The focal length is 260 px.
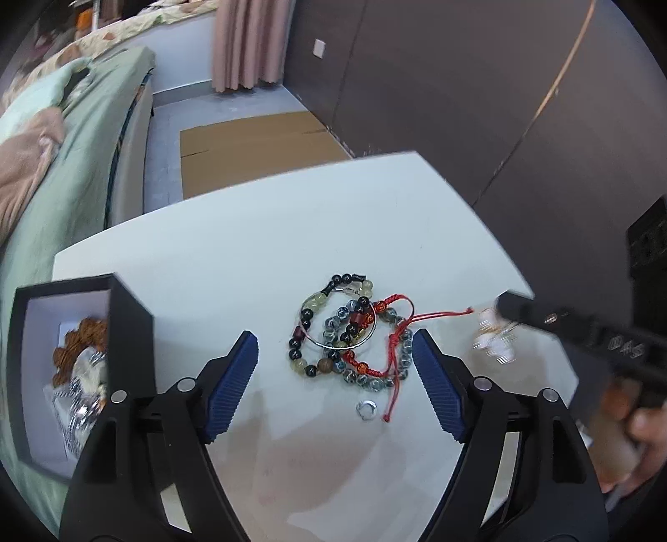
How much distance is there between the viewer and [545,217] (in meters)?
0.438

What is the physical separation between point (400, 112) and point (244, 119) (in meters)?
0.787

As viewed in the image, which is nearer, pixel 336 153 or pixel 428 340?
pixel 428 340

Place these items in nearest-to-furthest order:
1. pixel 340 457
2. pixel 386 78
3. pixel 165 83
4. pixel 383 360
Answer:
pixel 340 457 → pixel 383 360 → pixel 386 78 → pixel 165 83

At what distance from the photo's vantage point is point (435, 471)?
0.126m

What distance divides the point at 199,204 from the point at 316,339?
15.3 cm

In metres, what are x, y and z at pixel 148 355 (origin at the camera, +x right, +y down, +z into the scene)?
(-0.117, 0.055, 0.124)

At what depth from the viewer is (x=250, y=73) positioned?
3.626ft

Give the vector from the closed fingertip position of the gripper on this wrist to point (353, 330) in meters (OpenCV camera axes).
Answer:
(0.013, 0.006, 0.032)

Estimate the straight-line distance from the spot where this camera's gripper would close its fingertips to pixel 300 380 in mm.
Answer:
46

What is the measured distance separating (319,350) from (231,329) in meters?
0.060

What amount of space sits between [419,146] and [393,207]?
60.3 centimetres

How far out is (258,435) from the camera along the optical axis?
4.92 inches

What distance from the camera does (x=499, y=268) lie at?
0.234 meters

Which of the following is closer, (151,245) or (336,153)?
(151,245)

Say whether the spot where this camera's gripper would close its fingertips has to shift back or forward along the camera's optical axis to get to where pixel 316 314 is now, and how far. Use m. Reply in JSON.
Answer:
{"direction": "forward", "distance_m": 0.044}

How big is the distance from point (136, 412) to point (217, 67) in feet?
5.140

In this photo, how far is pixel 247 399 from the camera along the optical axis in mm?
135

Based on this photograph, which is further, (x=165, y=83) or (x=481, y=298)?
(x=165, y=83)

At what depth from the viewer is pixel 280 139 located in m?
1.013

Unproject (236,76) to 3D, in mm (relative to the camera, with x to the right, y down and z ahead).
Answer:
(-553, -1082, 1081)

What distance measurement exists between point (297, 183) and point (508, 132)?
0.552m

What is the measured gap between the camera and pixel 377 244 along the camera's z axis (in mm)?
216

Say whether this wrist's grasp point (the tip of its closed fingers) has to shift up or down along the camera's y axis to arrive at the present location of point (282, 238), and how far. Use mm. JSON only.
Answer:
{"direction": "up", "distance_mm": 58}

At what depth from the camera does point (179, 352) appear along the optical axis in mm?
138

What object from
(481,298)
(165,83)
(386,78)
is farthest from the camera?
(165,83)

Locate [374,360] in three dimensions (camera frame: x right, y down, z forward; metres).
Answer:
(0.027, 0.063, 0.165)
